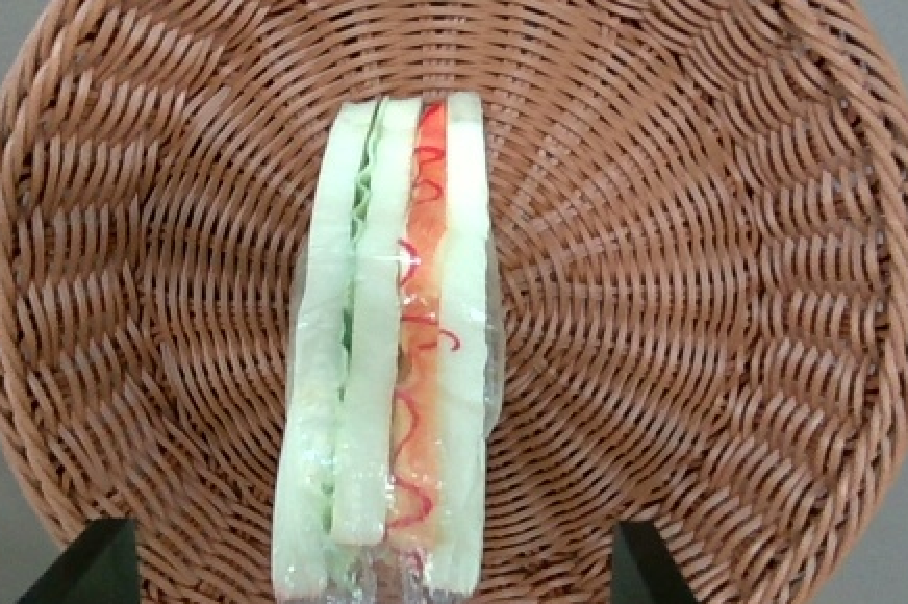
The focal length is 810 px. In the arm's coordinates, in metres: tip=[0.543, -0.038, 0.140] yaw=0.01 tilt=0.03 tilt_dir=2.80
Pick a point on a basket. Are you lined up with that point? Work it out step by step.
Basket: at (42, 182)
Where the gripper would land: (389, 492)
Gap right in the image ≈ -0.113 m
Gap up in the image ≈ 0.068 m
Image right, in the arm's axes = (cos(yaw), sin(yaw)) = (cos(0.01), sin(0.01)) = (1.000, 0.010)
Image up, in the arm's axes = (-sin(yaw), cos(yaw)) = (-0.010, 1.000)
Move = gap right × image right + gap up × image up = -0.113 × (1.000, 0.010) + 0.068 × (-0.010, 1.000) = (-0.114, 0.067) m
Goal = tip + move = (0.543, -0.038) + (-0.114, 0.067) = (0.429, 0.029) m
Distance to move = √((-0.114)² + 0.067²) = 0.132 m
Lined up (within 0.02 m)? 0.132 ≥ 0.02, so no
